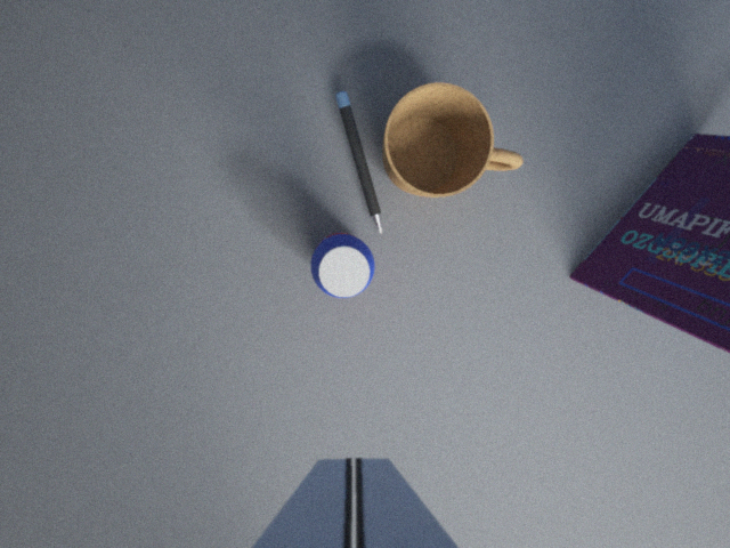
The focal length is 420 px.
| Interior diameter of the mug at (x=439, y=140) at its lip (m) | 0.075 |
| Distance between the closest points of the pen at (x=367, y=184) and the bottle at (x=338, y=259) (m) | 0.019 |
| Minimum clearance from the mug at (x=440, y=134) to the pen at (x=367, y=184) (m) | 0.013 |
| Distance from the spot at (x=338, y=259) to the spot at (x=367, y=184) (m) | 0.126 |
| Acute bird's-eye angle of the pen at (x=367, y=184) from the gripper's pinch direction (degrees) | 74 |
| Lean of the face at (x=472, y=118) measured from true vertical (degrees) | 5 |
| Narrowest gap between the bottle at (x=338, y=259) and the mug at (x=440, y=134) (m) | 0.051 |
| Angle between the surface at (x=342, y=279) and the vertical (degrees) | 90 |
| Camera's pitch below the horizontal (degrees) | 82 |
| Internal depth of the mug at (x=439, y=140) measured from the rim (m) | 0.063 |
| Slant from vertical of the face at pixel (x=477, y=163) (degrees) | 5 |
